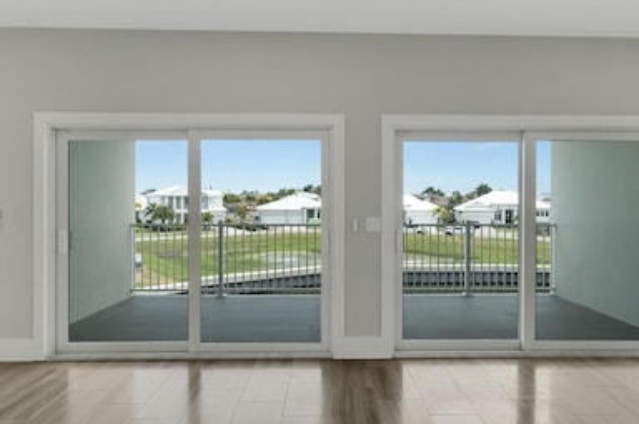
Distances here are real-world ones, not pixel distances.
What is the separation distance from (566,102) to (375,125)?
5.57 ft

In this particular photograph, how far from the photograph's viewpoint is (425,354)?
4.66 meters

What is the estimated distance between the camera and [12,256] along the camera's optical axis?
4654 millimetres

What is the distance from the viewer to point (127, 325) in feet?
16.1

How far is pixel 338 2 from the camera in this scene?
4.04 m

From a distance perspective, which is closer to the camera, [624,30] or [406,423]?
[406,423]

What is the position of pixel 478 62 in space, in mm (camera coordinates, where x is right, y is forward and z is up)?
(1397, 4746, 1303)

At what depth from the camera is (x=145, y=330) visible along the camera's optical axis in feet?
16.1

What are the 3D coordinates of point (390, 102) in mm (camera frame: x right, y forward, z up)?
(624, 4737, 951)

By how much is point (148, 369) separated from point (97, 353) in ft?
2.28

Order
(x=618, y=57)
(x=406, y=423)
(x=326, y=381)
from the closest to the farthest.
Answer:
1. (x=406, y=423)
2. (x=326, y=381)
3. (x=618, y=57)

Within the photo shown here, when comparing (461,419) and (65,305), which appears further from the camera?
(65,305)

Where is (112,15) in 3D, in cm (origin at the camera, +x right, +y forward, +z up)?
(-163, 439, 154)

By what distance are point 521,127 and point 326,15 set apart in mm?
1954

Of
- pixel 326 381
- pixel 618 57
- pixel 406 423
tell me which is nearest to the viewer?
pixel 406 423

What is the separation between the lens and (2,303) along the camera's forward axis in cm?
464

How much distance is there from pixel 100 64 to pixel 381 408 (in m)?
3.65

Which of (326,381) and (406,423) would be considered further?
(326,381)

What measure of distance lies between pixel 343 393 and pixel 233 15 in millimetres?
3007

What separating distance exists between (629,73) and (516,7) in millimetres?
1432

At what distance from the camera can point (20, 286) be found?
183 inches

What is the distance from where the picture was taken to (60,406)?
3.52m

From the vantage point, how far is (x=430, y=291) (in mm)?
5180
